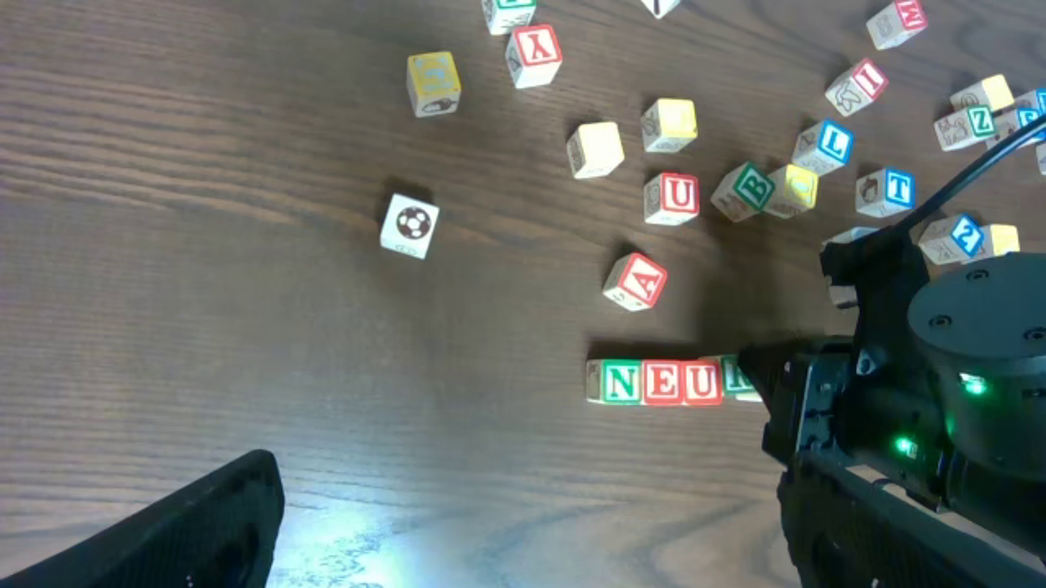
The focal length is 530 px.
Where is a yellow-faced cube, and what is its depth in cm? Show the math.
Position in the image: (594, 146)
Endpoints: (569, 154), (621, 145)
Size in pixels = √((621 − 569)² + (154 − 145)²) = 53 px
Physical size ≈ 3.8 cm
Depth = focal length × physical size ÷ size in pixels = 530 × 3.8 ÷ 53 = 38.0 cm
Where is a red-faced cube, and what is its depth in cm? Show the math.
Position in the image: (670, 193)
Endpoints: (644, 199), (698, 199)
Size in pixels = 698 − 644 = 54 px
Physical size ≈ 3.9 cm
Depth = focal length × physical size ÷ size in pixels = 530 × 3.9 ÷ 54 = 38.3 cm
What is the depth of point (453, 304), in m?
0.37
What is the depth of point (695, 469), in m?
0.39
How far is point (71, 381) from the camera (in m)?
0.31
